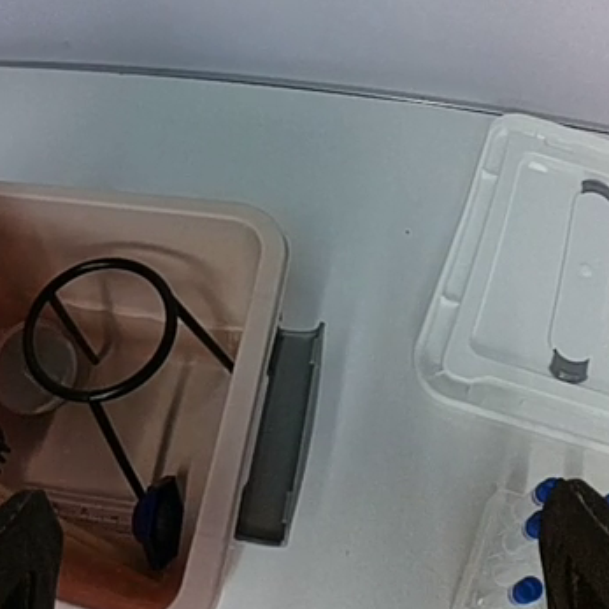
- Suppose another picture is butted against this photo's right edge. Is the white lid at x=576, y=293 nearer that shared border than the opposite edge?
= yes
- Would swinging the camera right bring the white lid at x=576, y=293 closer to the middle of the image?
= yes
